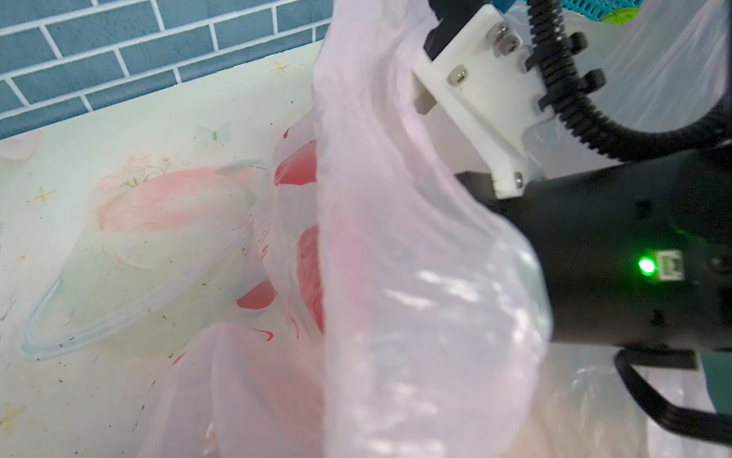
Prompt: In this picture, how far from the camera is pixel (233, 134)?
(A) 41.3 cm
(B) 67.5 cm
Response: A

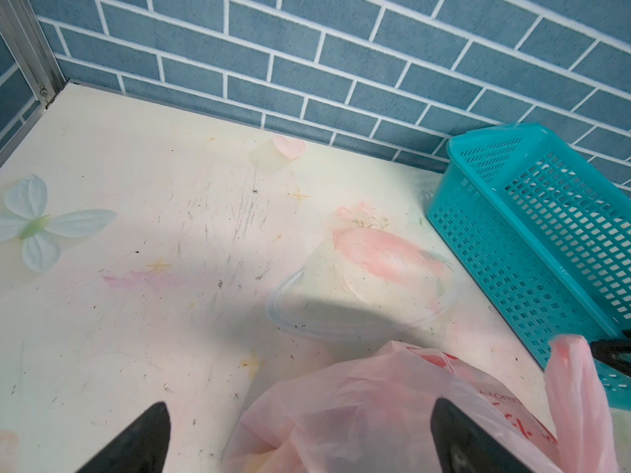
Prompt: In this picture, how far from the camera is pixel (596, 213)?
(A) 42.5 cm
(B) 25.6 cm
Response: A

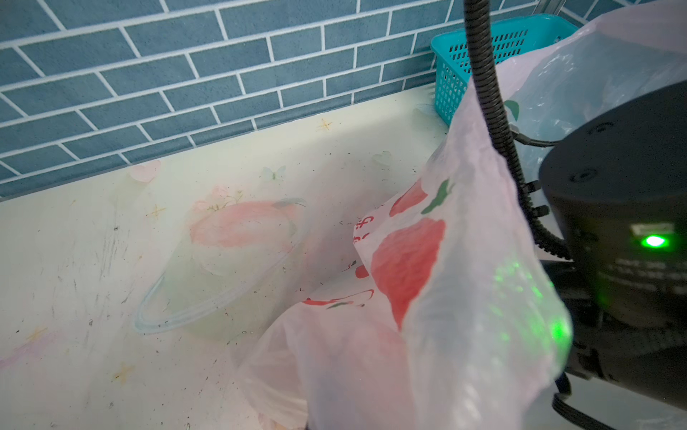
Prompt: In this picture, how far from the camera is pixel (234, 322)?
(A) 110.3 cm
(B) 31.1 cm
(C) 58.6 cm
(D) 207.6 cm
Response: B

